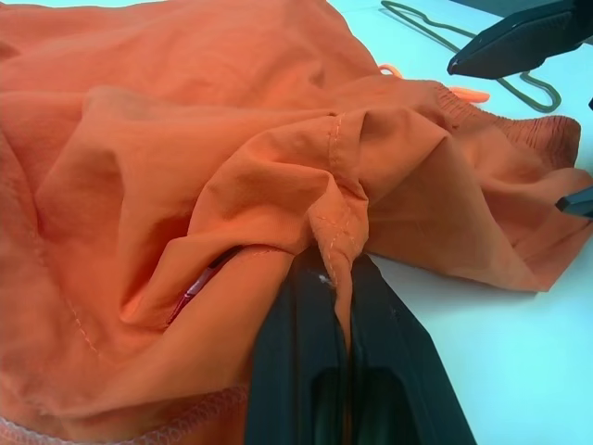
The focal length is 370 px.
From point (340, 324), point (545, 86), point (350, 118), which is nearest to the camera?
point (340, 324)

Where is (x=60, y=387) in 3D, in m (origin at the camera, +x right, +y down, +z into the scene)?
(-0.051, 0.035, 0.079)

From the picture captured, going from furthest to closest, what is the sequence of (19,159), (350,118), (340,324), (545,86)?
(545,86), (19,159), (350,118), (340,324)

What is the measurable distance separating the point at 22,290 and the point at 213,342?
53 millimetres

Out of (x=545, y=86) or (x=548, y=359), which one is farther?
(x=545, y=86)

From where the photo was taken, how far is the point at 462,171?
0.302 feet

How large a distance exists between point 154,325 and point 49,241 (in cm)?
4.4

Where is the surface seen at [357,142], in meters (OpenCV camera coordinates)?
(0.015, -0.019, 0.085)

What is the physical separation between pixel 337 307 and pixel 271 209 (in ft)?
0.105

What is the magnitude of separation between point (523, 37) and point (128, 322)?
19.3 centimetres

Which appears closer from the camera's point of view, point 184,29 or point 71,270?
point 71,270

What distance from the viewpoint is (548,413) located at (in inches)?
4.88

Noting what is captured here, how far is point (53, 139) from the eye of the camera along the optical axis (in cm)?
11.7

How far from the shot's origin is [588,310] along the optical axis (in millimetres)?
153

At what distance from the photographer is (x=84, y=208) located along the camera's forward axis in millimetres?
106

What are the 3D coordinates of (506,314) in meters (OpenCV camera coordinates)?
(0.085, 0.036, 0.146)

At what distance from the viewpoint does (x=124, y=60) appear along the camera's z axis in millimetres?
182

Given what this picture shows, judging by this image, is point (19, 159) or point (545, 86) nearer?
point (19, 159)

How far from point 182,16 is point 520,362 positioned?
0.236 m

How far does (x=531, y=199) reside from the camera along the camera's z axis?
0.513ft

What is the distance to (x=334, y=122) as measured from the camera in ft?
0.290

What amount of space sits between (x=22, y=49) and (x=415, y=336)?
0.808 feet

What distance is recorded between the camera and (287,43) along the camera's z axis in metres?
0.192
